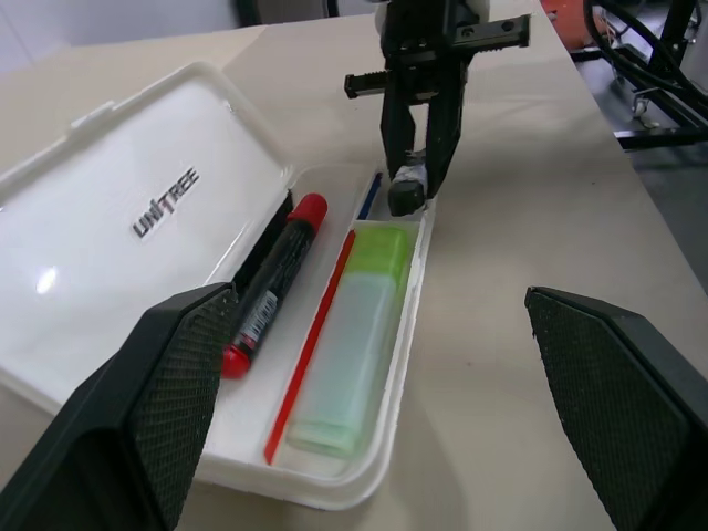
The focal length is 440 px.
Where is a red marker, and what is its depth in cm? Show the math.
Pixel: (271, 282)
Edge pixels: (254, 277), (285, 292)
Size in the image = √((285 - 254)² + (292 - 277)²) = 34 px
True size ≈ 1.6 cm
Depth = focal length × true size / size in the image = 440 × 1.6 / 34 = 20.7 cm
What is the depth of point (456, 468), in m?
0.137
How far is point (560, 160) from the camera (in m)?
0.263
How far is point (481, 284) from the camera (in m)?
0.194
